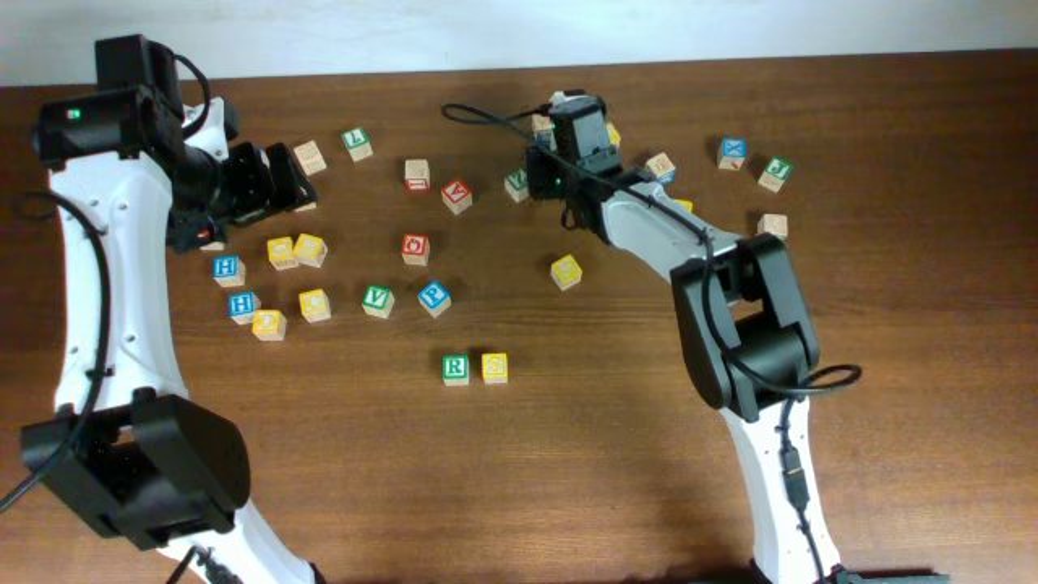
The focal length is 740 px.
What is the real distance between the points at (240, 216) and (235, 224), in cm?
1.5
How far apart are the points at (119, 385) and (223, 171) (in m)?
0.275
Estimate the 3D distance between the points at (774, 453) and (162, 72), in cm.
60.1
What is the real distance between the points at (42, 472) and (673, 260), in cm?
48.5
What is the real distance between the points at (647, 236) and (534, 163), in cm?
27.5
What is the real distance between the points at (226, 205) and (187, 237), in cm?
5.5
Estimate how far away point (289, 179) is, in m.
0.703
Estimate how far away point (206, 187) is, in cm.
64.0
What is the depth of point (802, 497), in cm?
64.3
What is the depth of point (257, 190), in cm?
68.6
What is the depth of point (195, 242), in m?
0.731
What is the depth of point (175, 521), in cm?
49.8
